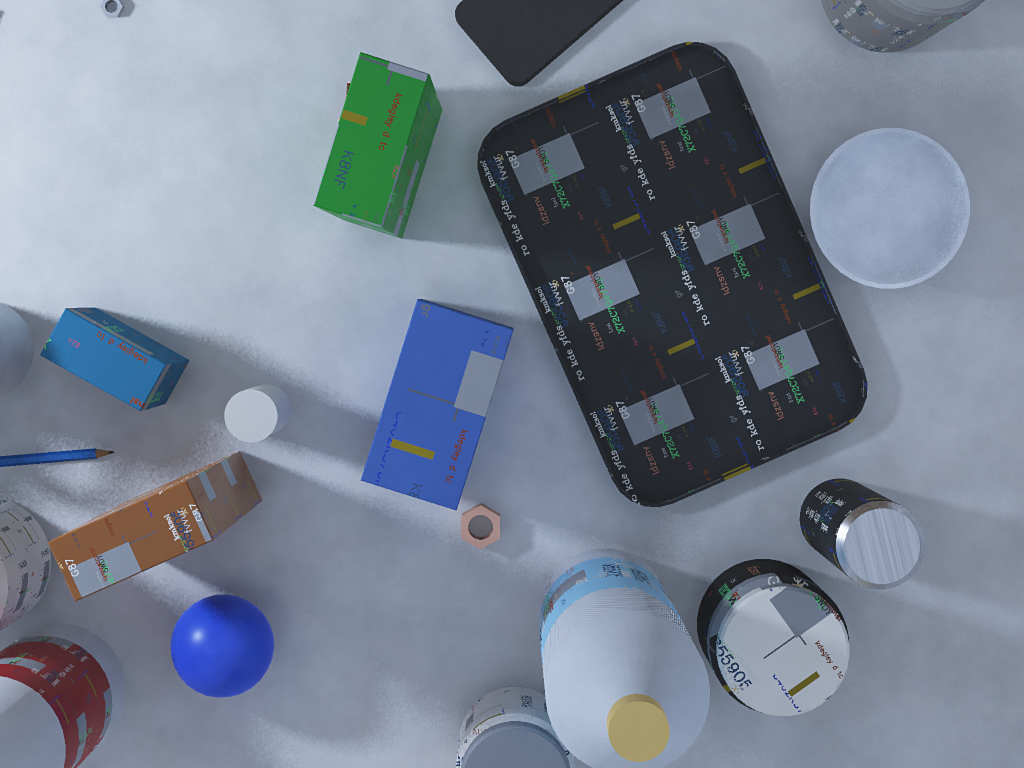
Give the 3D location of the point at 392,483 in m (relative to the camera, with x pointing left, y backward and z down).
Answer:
(0.075, -1.053, 0.062)

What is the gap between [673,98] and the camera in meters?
1.11

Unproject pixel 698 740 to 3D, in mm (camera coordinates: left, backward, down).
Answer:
(-126, -1137, 240)

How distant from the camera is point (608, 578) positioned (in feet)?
3.31

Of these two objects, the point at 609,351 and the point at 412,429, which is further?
the point at 609,351

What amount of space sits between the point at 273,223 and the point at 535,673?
1.143 feet

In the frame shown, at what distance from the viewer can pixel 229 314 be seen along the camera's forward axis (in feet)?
3.68

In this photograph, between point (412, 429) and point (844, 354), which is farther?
point (844, 354)

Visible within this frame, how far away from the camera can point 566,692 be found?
0.88 metres

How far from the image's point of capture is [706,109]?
3.651ft

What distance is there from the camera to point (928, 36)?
3.474 ft

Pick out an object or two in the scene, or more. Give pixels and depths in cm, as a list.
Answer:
- jar (773, 637): 103.6 cm
- tray (672, 274): 111.8 cm

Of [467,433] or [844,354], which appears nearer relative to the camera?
[467,433]

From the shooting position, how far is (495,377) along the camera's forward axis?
1049mm

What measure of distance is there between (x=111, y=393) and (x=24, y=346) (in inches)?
3.68

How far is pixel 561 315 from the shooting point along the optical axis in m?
1.12

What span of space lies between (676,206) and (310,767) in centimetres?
45.0

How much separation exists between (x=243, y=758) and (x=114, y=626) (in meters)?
0.12
